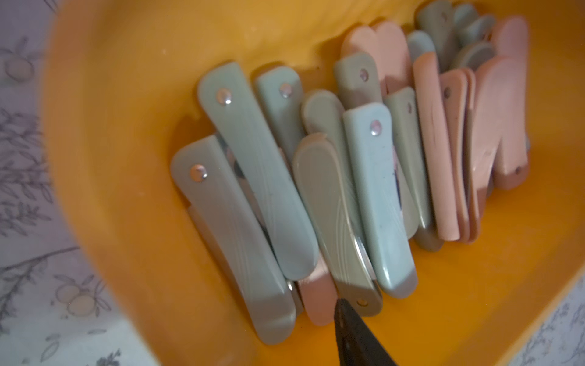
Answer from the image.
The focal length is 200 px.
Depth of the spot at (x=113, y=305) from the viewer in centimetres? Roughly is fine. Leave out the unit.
10
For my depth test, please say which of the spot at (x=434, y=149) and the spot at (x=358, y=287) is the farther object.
spot at (x=434, y=149)
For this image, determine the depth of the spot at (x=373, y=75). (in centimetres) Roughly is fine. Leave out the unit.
11
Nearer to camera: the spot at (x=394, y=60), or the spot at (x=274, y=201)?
spot at (x=274, y=201)
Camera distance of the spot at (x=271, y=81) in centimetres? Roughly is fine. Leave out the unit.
10
